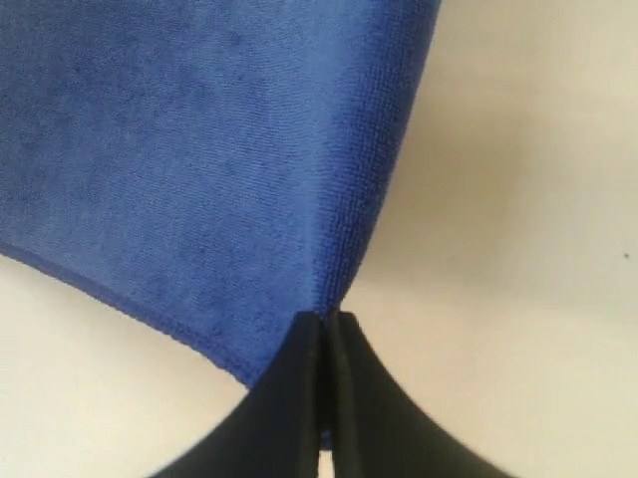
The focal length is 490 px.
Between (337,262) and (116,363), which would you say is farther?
(116,363)

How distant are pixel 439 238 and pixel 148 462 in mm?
160

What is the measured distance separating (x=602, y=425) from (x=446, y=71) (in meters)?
0.156

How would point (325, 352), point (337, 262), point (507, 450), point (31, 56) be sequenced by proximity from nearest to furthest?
point (325, 352) < point (337, 262) < point (507, 450) < point (31, 56)

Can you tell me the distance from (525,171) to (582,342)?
7.1 cm

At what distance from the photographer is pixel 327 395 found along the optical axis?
0.321 feet

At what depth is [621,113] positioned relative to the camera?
0.661ft

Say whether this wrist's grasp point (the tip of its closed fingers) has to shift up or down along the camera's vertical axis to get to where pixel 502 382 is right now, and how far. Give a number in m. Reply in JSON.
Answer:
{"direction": "down", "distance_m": 0.035}

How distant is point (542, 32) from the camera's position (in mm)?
210

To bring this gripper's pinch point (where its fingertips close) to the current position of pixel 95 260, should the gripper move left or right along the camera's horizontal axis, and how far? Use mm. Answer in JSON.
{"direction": "left", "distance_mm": 94}

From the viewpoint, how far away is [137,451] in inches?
8.62

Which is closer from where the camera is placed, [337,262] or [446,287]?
[337,262]

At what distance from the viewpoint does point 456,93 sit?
0.700 ft

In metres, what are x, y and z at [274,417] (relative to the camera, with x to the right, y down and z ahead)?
(-0.006, 0.030, 0.073)

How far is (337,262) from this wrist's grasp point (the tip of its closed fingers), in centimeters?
2.1

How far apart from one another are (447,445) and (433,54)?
0.185m

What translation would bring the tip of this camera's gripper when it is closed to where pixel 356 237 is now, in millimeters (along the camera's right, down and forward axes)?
(8, -27, 6)

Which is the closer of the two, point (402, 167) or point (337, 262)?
point (337, 262)

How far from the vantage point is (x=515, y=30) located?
21.2 centimetres

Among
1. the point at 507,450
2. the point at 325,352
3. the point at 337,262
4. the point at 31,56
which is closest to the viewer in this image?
the point at 325,352

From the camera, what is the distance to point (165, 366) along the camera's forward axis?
22.1 centimetres

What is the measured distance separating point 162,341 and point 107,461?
2.28 inches

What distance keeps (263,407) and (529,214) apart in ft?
0.530

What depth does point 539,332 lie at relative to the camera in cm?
19.8

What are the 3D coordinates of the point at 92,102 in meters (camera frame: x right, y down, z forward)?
(-0.103, -0.052, 0.226)

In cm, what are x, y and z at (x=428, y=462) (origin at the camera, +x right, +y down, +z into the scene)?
(1.4, 3.0, 6.1)

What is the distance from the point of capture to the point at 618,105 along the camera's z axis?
20.2 cm
